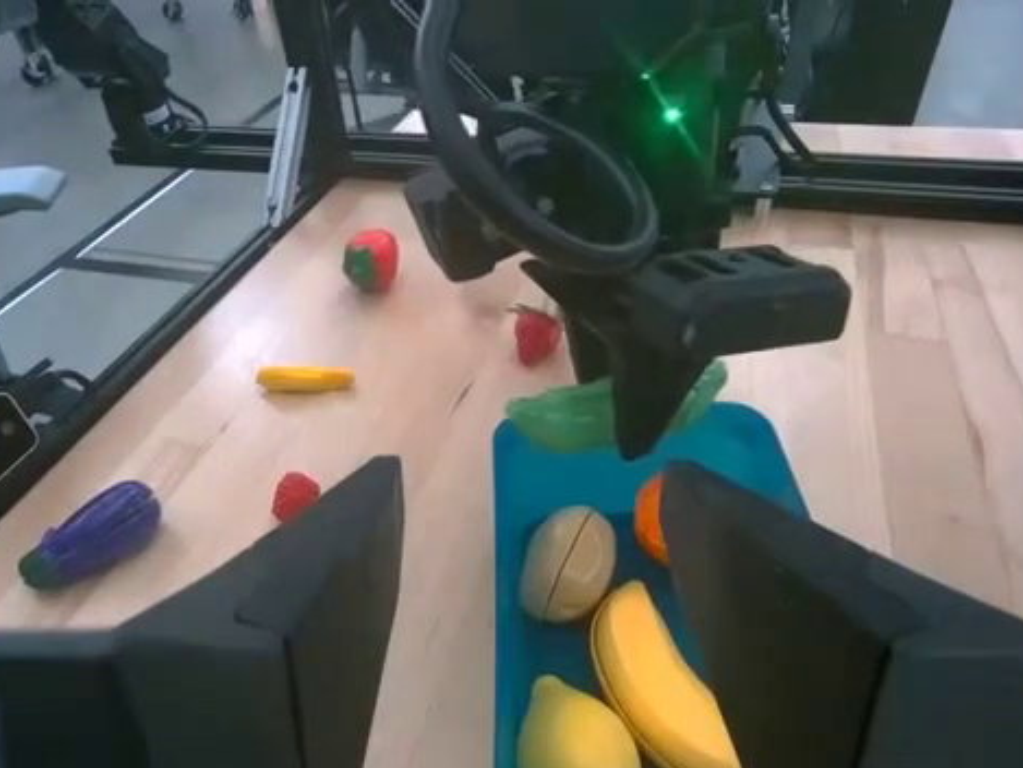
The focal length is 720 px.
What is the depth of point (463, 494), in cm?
40.4
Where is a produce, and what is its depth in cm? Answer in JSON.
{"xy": [579, 751], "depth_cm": 25.1}
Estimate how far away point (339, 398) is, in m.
0.477
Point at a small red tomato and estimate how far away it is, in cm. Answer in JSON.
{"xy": [369, 254], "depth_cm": 54.8}
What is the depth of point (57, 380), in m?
0.479
